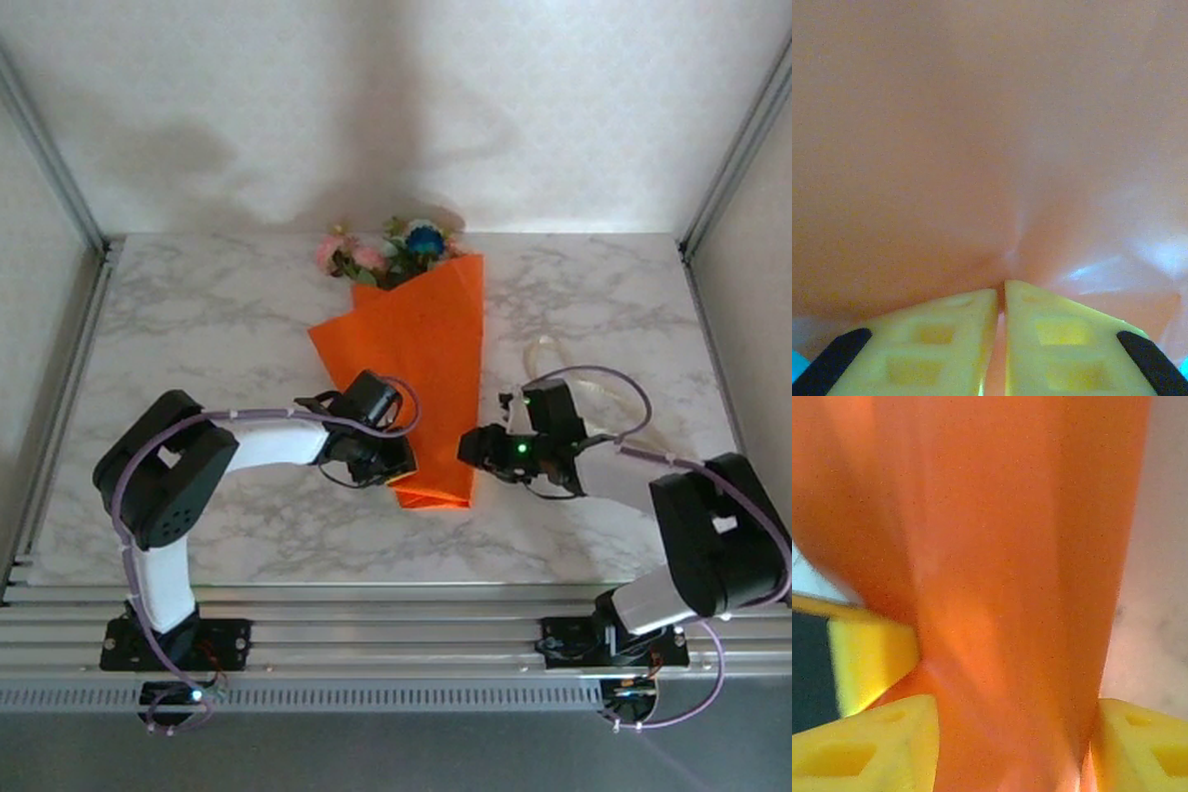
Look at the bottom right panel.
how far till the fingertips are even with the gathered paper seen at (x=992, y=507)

5.1 centimeters

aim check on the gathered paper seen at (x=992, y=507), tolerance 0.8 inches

No

